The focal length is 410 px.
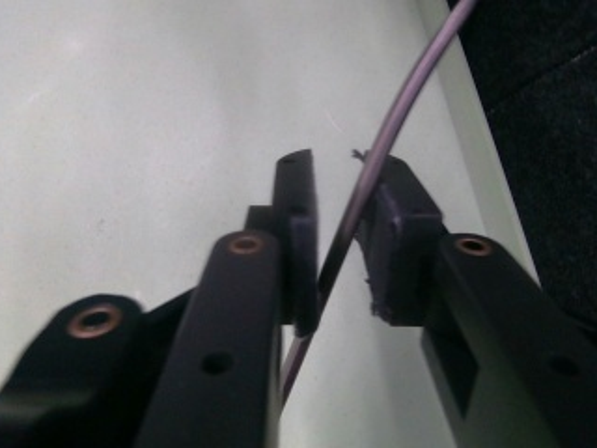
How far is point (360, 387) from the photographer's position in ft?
0.53

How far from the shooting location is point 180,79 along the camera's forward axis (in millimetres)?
203

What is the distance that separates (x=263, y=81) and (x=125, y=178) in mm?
80

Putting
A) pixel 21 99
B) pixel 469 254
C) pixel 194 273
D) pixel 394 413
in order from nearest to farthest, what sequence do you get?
pixel 469 254 < pixel 394 413 < pixel 194 273 < pixel 21 99

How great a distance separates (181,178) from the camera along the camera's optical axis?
0.19m

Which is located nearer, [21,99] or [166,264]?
[166,264]

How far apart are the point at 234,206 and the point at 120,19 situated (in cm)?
12.3

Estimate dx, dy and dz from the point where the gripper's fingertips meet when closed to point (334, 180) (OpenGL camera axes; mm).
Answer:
(9, 15, -74)

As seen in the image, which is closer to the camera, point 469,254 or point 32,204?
point 469,254

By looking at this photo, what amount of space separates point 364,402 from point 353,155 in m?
0.10

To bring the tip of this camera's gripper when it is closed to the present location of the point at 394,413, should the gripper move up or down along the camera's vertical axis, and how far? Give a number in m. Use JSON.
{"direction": "down", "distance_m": 0.079}

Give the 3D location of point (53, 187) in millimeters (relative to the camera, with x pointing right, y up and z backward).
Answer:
(-116, 17, -195)

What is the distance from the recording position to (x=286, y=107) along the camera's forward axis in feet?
0.63

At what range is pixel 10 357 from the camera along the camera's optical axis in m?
0.18

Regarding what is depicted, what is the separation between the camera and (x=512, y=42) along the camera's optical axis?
0.617ft

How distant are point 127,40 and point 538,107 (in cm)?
20.6

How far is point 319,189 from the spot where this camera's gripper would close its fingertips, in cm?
7.5

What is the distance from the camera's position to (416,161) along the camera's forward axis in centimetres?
18.0

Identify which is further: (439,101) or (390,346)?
(439,101)

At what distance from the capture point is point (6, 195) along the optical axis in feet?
0.64

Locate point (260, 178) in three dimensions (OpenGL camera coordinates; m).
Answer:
(-0.017, 0.021, -0.186)

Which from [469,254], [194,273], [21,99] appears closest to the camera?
[469,254]

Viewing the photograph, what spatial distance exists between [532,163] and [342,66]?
0.10m

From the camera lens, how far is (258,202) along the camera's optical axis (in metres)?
0.18

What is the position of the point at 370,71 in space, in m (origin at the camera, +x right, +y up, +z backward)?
(0.035, 0.073, -0.193)

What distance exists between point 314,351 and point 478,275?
4.25 inches

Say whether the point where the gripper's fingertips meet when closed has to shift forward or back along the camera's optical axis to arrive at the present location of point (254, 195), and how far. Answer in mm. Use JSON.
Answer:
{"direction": "forward", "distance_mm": 77}
